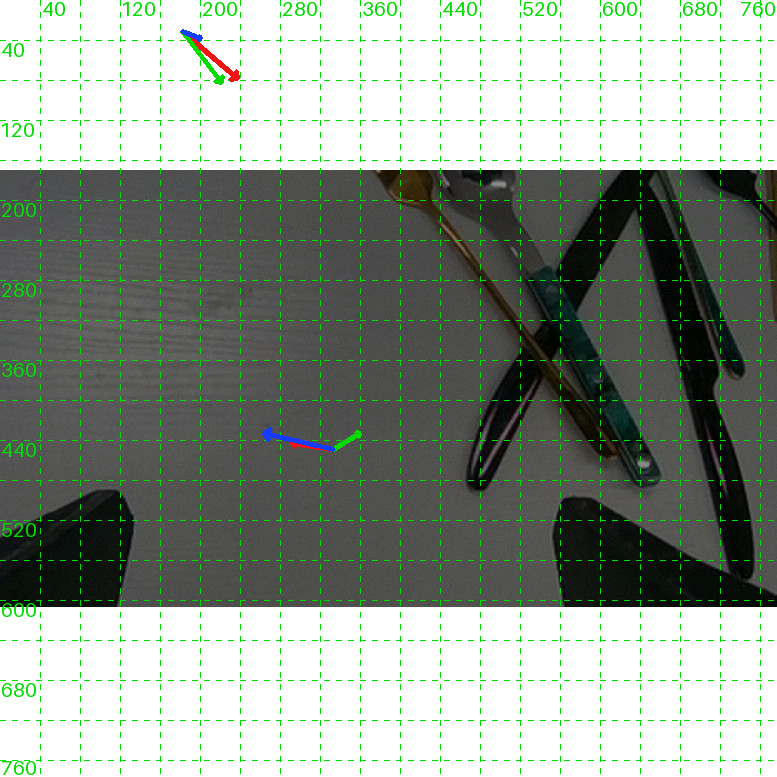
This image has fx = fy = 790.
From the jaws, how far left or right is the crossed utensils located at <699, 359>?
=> My estimate is 168mm right.
